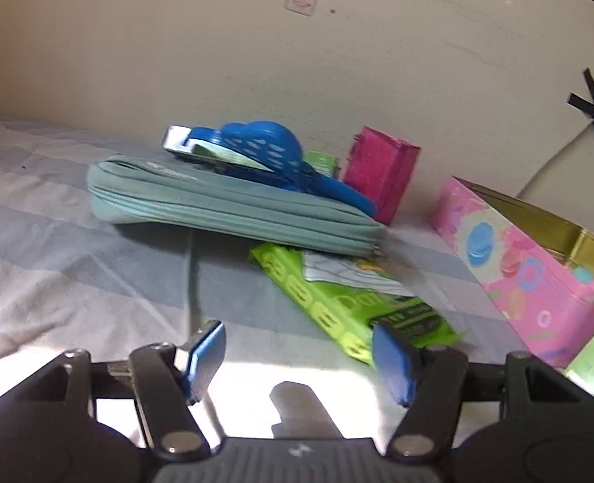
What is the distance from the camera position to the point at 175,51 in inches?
15.91

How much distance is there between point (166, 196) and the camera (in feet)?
0.773

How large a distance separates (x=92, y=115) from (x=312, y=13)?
298mm

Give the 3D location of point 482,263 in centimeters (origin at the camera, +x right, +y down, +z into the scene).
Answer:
(18.6, 2.2, 36.1)

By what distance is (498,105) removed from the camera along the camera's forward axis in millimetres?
456

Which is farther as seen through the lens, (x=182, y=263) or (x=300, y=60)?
(x=300, y=60)

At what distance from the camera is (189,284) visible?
9.14 inches

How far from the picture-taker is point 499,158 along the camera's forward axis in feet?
1.617

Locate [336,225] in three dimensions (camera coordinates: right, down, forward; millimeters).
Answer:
(28, -11, 270)

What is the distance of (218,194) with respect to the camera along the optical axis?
252mm

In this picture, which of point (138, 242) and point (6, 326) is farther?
point (138, 242)

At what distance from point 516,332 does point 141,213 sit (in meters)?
0.303

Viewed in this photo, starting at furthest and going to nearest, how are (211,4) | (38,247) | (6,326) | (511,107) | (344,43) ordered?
(511,107), (344,43), (211,4), (38,247), (6,326)

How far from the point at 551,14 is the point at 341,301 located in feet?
1.673

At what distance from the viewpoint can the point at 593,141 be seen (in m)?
0.484

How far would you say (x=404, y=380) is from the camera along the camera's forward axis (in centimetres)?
9.9

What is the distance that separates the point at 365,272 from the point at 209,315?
0.107m

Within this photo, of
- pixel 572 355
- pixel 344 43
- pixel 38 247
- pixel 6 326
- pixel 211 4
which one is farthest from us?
pixel 344 43

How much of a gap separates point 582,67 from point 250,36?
0.481 metres

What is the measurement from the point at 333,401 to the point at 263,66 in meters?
0.375

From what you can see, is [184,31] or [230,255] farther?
[184,31]

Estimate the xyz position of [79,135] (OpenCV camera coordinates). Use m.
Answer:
(-0.263, -0.127, 0.408)

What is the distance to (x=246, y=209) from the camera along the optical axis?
25.3cm
